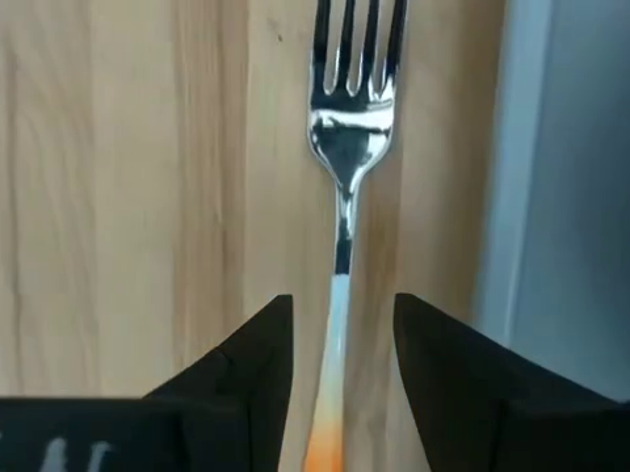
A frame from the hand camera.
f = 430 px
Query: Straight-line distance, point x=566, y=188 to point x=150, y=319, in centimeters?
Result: 14.1
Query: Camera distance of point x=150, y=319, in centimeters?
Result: 14.4
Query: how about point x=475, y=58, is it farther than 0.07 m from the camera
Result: Yes
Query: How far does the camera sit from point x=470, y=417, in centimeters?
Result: 6.8
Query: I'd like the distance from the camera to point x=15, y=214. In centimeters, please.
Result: 14.1
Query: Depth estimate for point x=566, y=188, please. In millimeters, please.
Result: 132
